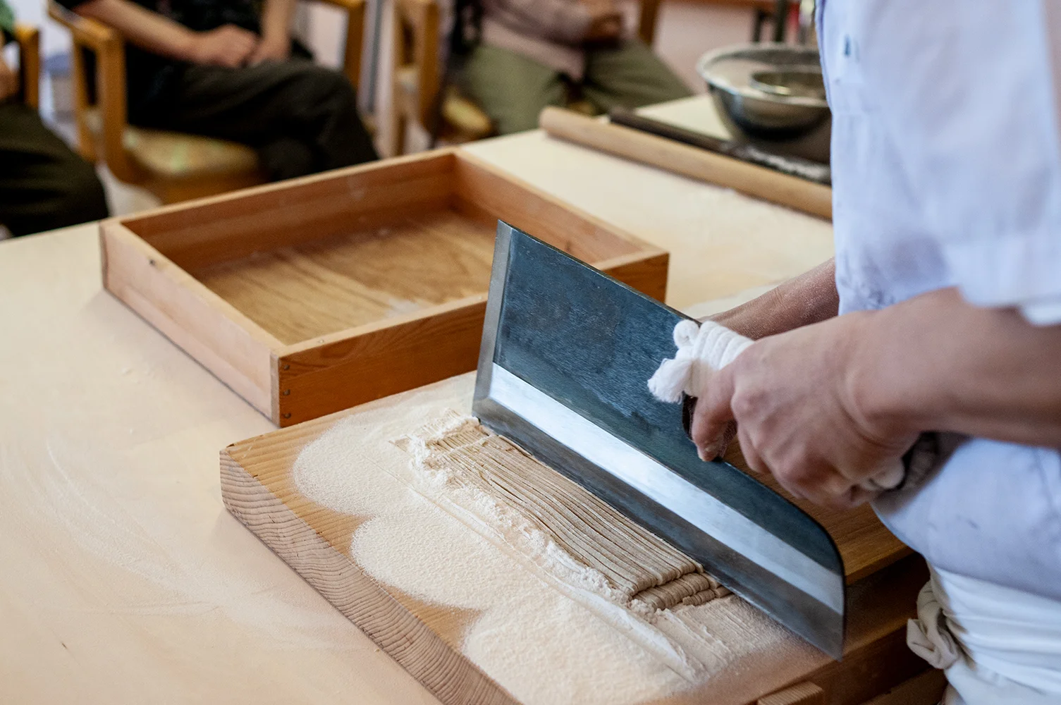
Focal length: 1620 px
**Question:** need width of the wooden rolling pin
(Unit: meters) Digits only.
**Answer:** 0.03

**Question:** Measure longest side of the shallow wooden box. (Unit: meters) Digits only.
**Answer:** 0.48

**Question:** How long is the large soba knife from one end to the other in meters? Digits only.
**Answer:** 0.36

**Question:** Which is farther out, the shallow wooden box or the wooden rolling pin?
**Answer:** wooden rolling pin

